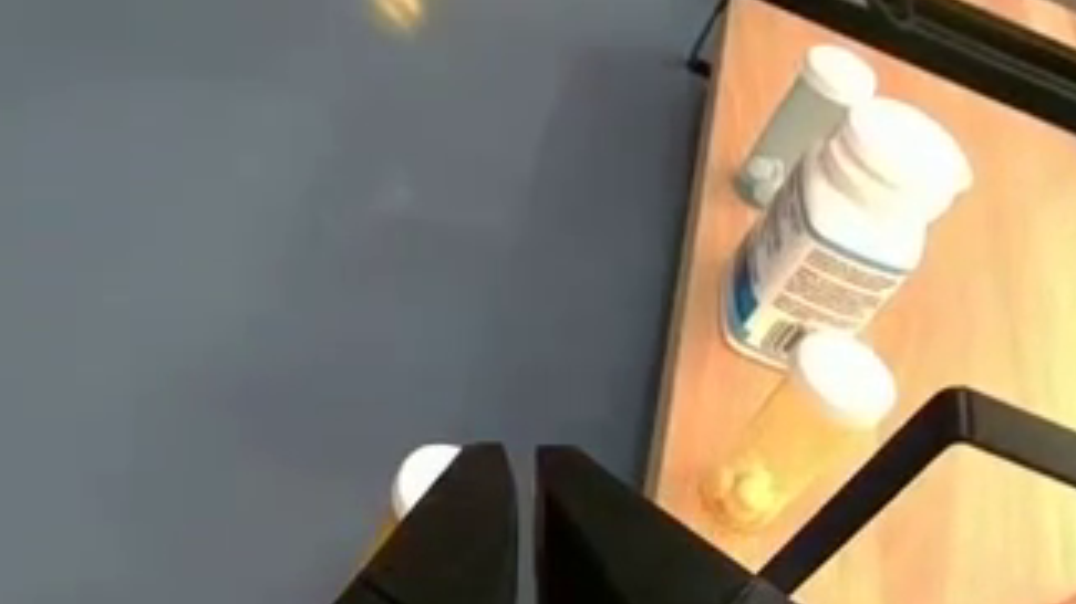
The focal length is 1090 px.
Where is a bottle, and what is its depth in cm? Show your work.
Location: (828, 257)
Edges: (744, 350), (936, 121)
Span in the image = √((936 - 744)² + (350 - 121)²) = 299 px
Actual span ≈ 9.0 cm
Distance from the camera = focal length × actual span / span in the image = 1090 × 9.0 / 299 = 32.8 cm
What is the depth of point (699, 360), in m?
0.350
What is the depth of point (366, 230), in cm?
41.3
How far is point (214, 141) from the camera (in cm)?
42.2
